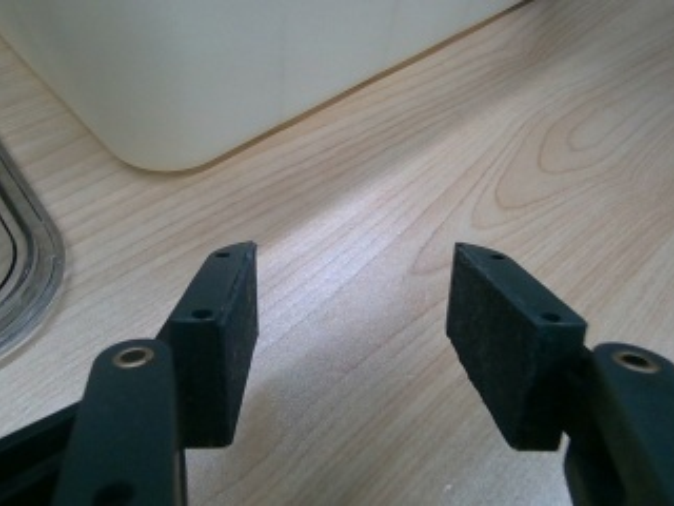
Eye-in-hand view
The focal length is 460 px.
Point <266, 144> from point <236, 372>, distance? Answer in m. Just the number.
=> 0.114
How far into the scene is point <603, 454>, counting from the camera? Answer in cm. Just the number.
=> 6.3
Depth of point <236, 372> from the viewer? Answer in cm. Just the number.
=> 7.8
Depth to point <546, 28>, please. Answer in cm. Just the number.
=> 25.2
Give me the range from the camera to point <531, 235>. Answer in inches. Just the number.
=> 6.2
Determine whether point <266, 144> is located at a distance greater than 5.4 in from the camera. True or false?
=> true
